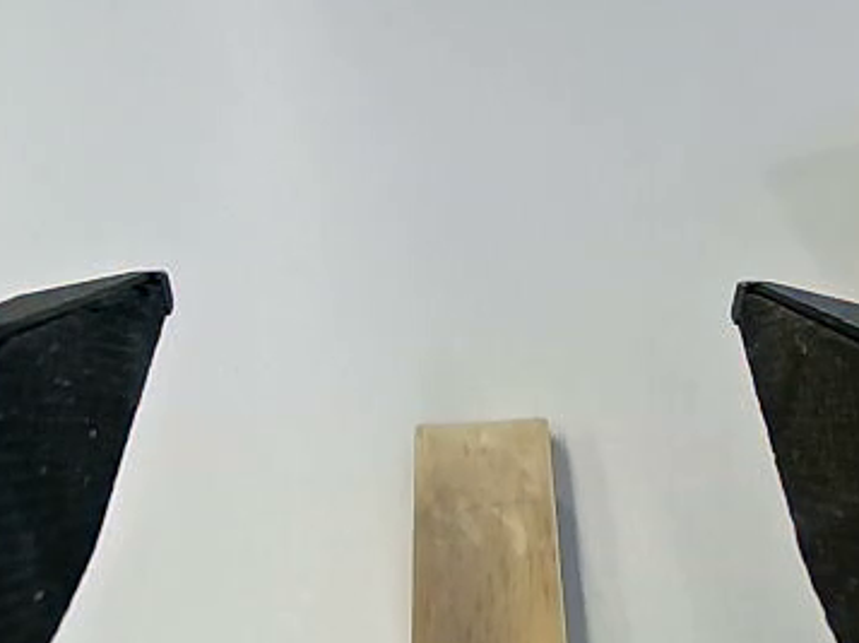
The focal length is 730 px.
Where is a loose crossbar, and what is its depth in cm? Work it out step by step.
Position in the image: (487, 583)
Edge pixels: (415, 590), (561, 590)
Size in pixels = 561 - 415 = 146 px
Actual size: about 2.5 cm
Distance from the camera = focal length * actual size / size in pixels = 730 * 2.5 / 146 = 12.5 cm
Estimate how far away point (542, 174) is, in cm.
18.0
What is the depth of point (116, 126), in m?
0.214
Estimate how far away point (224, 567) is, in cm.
14.3
